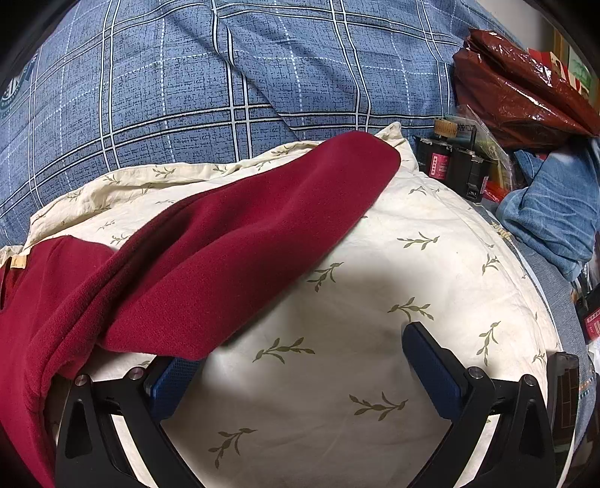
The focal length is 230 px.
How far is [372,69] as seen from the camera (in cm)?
18.5

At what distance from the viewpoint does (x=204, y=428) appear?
7.0cm

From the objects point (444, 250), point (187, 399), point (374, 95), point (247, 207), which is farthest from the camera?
point (374, 95)

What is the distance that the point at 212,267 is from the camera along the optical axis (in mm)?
89

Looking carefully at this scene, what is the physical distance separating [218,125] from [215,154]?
30 mm

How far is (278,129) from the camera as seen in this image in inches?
8.05

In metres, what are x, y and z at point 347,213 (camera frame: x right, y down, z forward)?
(0.026, -0.023, 0.131)

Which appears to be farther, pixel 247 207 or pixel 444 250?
pixel 247 207

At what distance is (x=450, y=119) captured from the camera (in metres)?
0.232

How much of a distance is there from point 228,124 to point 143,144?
0.306 ft

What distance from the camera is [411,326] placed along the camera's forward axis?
0.090 m

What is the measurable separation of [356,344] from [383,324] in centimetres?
1.6

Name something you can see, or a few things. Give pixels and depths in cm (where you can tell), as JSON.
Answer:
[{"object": "dark red plastic bag", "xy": [518, 83]}, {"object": "blue plaid duvet", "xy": [188, 75], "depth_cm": 14.9}, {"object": "pillow", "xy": [338, 375], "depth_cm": 8.7}]

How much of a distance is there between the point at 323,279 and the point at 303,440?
0.076 meters

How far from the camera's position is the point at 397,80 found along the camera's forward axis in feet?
0.646

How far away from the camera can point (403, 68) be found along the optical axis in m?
0.190

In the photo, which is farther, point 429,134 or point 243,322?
point 429,134

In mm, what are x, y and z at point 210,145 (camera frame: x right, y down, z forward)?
(-91, -106, 196)
